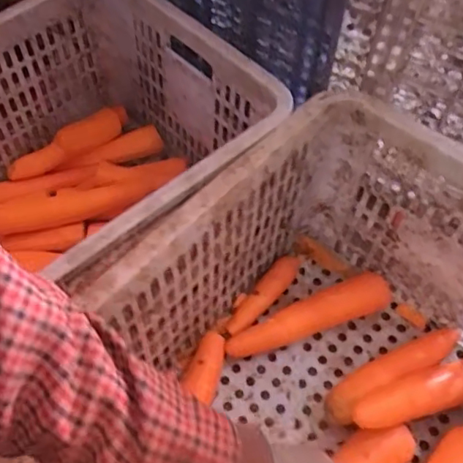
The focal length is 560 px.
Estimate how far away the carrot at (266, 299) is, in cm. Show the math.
Edge pixels: (298, 257), (225, 334)
Real size ≈ 13.3 cm
Size in the image = sqrt((298 - 225)^2 + (334 - 257)^2) = 106 px
Depth = focal length * real size / size in the image = 560 * 13.3 / 106 = 70.3 cm
